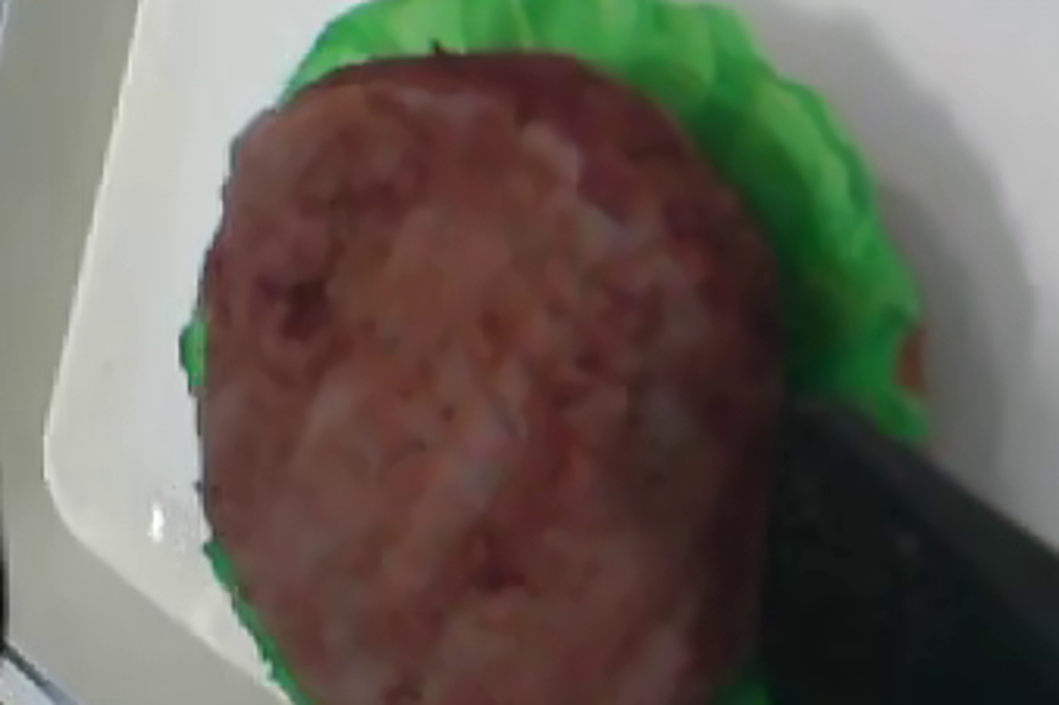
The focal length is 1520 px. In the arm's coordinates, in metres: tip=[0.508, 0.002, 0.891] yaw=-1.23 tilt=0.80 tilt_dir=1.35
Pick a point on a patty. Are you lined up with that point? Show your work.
Patty: pixel (484, 405)
Where the gripper would land, going straight down: (679, 435)
Error right in the picture ≈ -0.018 m
Error up in the picture ≈ 0.002 m
Picture right, in the arm's axes = (cos(yaw), sin(yaw)) = (cos(-1.23), sin(-1.23)) = (0.334, -0.942)
Picture up, in the arm's axes = (-sin(yaw), cos(yaw)) = (0.942, 0.334)
Move = error right × picture right + error up × picture up = -0.018 × (0.334, -0.942) + 0.002 × (0.942, 0.334) = (-0.004, 0.018) m
New position = tip + move = (0.508, 0.002) + (-0.004, 0.018) = (0.504, 0.020) m
Length of the move = √((-0.004)² + 0.018²) = 0.018 m
Lined up (within 0.02 m)? 0.018 < 0.02, so yes
